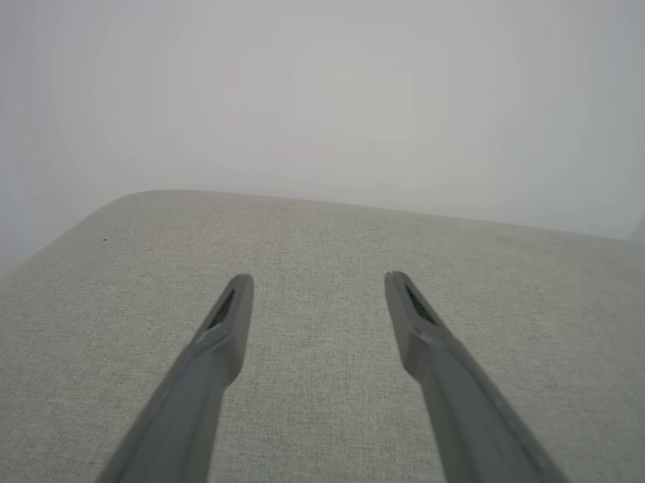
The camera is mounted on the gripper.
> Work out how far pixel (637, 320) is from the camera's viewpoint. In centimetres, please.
around 31.9 cm
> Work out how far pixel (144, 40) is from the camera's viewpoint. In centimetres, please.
around 53.7 cm
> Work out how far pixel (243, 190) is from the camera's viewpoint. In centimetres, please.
around 68.2 cm
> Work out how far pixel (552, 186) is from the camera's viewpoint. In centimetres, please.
around 67.9 cm
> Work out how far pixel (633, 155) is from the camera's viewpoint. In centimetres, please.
around 64.4 cm
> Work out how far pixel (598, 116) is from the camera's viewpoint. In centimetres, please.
around 60.4 cm
